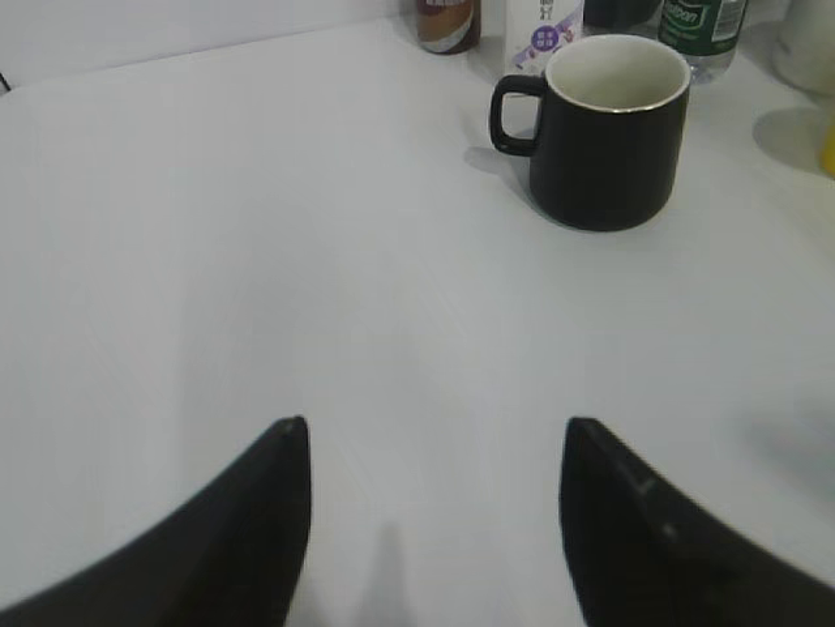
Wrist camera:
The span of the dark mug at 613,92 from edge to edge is 116 mm.
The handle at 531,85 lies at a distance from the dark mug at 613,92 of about 57 mm.
